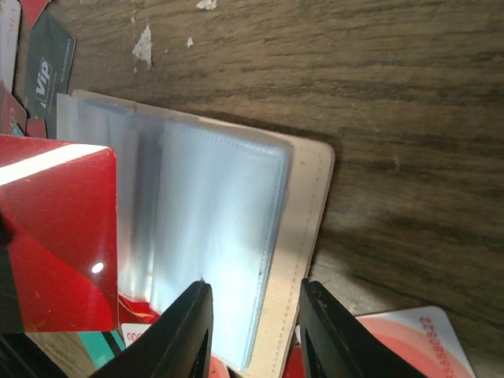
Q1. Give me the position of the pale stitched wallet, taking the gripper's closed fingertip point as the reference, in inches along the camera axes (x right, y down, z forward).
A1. (-0.5, -1.1, 1.0)

